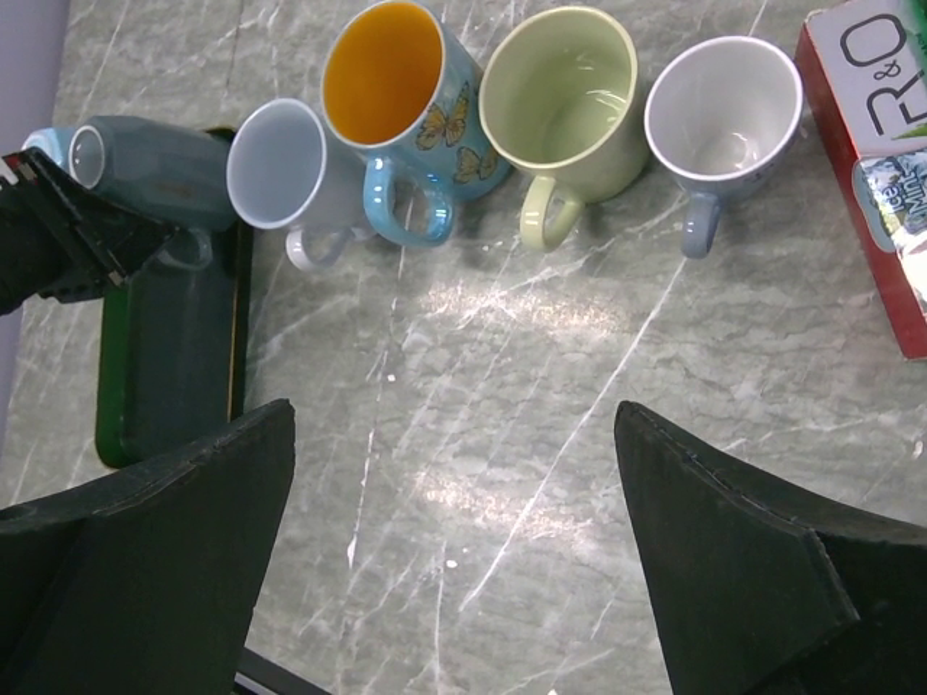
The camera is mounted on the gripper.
Query: Suppose the frame gets spun around a half turn. Would the dark grey-blue handle at (x=703, y=213) then be to the right or left of the mug at (x=561, y=93)?
Result: left
Query: If this image were projected onto a thin translucent screen, which side of the dark grey-blue handle at (x=703, y=213) would the mug at (x=561, y=93) seem to be on, left or right, to someone standing behind the screen?
Result: right
Query: Of two statements, 'the red mint carton at (x=861, y=51) is left of the centre' and 'the red mint carton at (x=861, y=51) is right of the centre', which is true, the second or the first?
Result: the second
